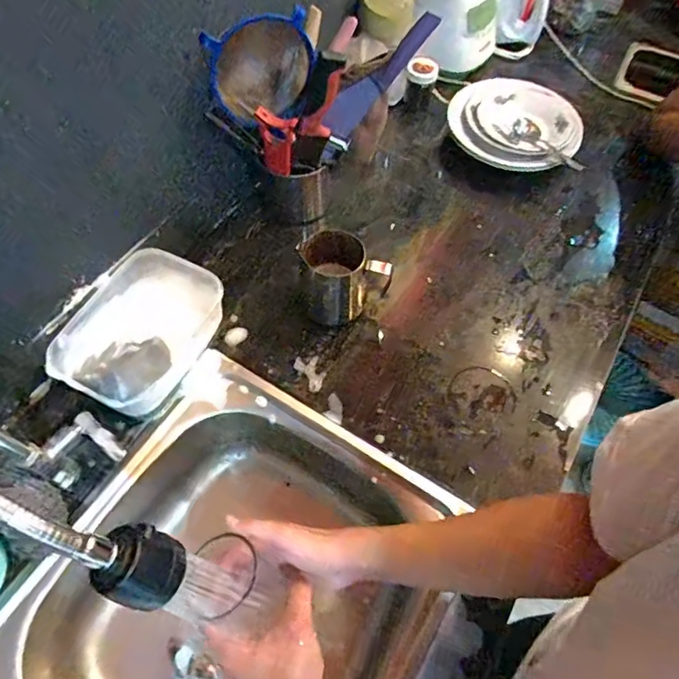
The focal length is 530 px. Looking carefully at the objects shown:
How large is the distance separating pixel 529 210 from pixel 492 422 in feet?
1.226

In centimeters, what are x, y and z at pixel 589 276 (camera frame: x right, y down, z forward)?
(37.8, -9.6, 78.6)

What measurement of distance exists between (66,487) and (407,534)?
0.398m

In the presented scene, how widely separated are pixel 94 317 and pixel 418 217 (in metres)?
0.485

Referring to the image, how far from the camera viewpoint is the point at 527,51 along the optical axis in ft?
3.471

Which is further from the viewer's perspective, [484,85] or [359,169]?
[484,85]

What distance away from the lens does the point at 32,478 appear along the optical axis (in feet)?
1.886

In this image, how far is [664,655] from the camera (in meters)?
0.292

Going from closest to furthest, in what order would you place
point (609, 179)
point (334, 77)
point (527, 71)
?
point (334, 77), point (609, 179), point (527, 71)

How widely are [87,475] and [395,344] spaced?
41.5 centimetres

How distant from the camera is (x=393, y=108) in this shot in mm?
963

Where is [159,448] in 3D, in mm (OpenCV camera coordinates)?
(-222, 135, 657)

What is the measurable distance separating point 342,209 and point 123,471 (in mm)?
475

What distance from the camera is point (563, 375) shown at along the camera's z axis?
703 millimetres

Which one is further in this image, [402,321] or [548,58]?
[548,58]

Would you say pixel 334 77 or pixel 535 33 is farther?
pixel 535 33

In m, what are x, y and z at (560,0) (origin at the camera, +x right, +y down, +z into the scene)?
(0.446, -0.684, 1.036)

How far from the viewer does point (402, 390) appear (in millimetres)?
687

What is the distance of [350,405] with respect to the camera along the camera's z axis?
675 mm

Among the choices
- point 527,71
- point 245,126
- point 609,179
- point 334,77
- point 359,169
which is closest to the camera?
point 334,77

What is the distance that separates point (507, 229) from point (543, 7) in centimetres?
55.4

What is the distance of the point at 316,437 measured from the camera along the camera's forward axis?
64.8cm

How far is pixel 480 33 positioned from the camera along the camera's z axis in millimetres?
962
